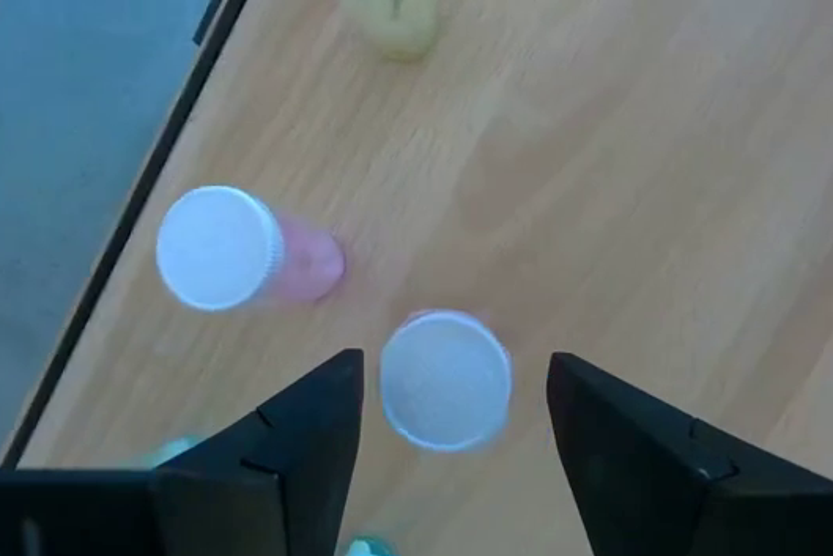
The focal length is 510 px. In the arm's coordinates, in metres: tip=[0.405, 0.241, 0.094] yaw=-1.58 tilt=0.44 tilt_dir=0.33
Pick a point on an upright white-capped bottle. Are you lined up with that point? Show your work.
Upright white-capped bottle: at (444, 378)
Spot straight below the gripper: (459, 376)
Gap right in the picture ≈ -0.002 m
Gap up in the picture ≈ 0.000 m
Picture right, in the arm's axes = (cos(yaw), sin(yaw)) = (cos(-1.58), sin(-1.58)) = (-0.009, -1.000)
Picture up, in the arm's axes = (-sin(yaw), cos(yaw)) = (1.000, -0.009)
Move = gap right × picture right + gap up × picture up = -0.002 × (-0.009, -1.000) + 0.000 × (1.000, -0.009) = (0.000, 0.002) m
Target = tip + move = (0.405, 0.241) + (0.000, 0.002) = (0.405, 0.243) m
Distance to move = √(0.000² + 0.002²) = 0.002 m
Lined up (within 0.02 m)? 0.002 < 0.02, so yes
